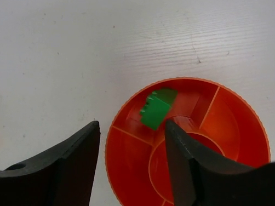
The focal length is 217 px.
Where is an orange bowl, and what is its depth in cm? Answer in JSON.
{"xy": [237, 128], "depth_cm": 24.5}
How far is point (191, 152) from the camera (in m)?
0.09
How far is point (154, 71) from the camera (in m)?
0.29
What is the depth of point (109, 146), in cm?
20.7
